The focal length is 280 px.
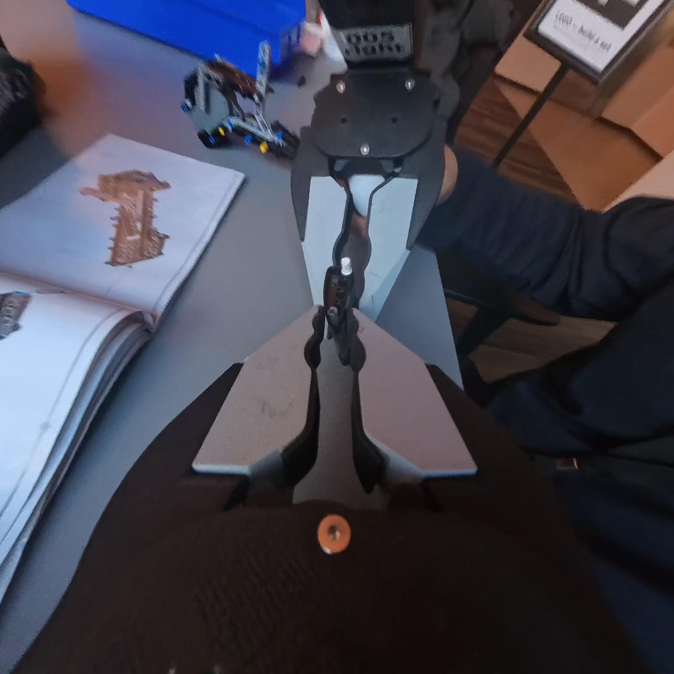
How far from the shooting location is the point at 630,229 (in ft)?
0.932

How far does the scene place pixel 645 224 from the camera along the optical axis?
27.7 cm

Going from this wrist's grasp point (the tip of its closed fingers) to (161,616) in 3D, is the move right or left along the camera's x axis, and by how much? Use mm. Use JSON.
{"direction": "left", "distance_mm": 25}

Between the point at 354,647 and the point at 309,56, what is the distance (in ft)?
2.500

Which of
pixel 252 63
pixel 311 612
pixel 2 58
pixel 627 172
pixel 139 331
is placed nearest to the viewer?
pixel 311 612

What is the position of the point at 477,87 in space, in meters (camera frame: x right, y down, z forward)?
(0.480, -0.855, 0.968)

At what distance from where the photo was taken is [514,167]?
8.859ft

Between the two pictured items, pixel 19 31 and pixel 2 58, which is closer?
pixel 2 58

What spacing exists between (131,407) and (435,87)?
0.245m

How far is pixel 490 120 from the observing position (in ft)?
10.718

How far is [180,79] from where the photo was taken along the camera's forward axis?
36.0cm

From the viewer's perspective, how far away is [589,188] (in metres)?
2.844

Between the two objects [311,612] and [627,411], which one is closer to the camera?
[311,612]

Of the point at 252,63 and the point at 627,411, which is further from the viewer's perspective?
the point at 252,63

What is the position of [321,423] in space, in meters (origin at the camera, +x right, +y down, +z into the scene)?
(-0.010, 0.054, 0.177)

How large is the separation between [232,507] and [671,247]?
39.8cm

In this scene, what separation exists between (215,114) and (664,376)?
440mm

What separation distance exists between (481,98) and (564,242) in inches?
187.30

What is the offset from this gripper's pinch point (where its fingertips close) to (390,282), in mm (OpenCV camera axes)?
(33, -18, 19)

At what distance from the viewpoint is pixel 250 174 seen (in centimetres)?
29.3

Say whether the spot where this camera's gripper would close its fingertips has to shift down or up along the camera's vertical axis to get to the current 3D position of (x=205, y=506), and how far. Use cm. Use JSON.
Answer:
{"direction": "down", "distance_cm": 4.9}

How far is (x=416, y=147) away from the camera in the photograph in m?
0.161

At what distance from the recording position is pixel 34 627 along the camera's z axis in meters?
0.107

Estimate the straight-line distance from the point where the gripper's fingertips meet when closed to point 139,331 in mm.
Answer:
114

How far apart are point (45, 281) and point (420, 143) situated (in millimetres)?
239

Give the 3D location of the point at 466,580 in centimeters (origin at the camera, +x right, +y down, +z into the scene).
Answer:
(2.0, 3.8, 4.5)

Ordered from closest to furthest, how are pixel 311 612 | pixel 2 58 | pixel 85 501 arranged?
pixel 311 612, pixel 85 501, pixel 2 58
